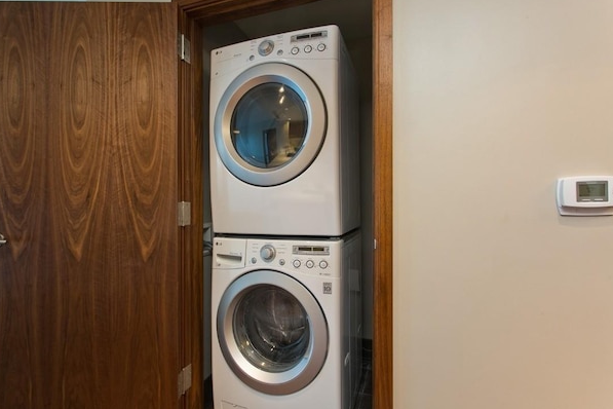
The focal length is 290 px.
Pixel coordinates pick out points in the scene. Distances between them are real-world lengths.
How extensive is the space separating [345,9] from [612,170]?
1.57 m

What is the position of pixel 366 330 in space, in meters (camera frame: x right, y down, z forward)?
(0.45, 0.97, 2.22)

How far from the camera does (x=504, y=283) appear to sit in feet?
3.13

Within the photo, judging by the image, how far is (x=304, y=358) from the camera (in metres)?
1.26

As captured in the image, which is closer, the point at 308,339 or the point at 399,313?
the point at 399,313

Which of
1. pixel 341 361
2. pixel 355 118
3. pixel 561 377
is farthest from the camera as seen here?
pixel 355 118

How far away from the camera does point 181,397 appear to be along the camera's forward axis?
4.32 ft

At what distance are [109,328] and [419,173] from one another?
1451mm

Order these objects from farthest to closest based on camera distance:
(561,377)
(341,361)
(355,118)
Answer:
(355,118) → (341,361) → (561,377)

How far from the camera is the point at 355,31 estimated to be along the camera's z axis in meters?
2.06

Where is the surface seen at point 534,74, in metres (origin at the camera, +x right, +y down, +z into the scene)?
(0.72, -0.41, 0.93)

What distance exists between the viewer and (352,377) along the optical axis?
1.47 m

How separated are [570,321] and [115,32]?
2029 millimetres

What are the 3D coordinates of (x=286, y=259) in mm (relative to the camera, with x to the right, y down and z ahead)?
(-88, 242, 1262)

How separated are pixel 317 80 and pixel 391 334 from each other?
1053mm

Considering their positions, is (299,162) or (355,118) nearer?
(299,162)

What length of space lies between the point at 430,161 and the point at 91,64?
4.82 feet

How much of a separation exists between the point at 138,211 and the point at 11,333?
2.59 feet

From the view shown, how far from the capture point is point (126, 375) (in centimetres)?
126

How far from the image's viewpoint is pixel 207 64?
1.67 m

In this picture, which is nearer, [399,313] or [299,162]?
[399,313]

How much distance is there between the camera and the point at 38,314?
1.25m

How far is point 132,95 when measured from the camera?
126cm
